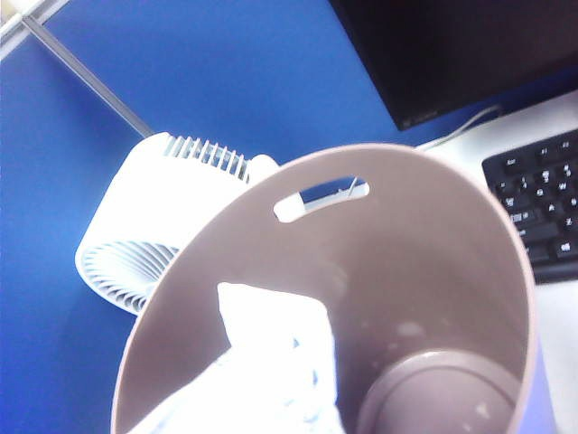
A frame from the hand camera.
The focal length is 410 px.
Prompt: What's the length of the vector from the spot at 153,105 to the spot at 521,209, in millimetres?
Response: 474 mm

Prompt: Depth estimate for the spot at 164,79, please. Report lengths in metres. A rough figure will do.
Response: 0.54 m

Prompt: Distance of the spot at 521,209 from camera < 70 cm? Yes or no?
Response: Yes

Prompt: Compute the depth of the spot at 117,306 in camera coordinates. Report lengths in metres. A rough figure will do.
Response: 0.49 m

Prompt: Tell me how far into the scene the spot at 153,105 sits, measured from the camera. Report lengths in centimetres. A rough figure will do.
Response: 57 cm

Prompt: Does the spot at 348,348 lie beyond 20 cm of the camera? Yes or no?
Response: Yes

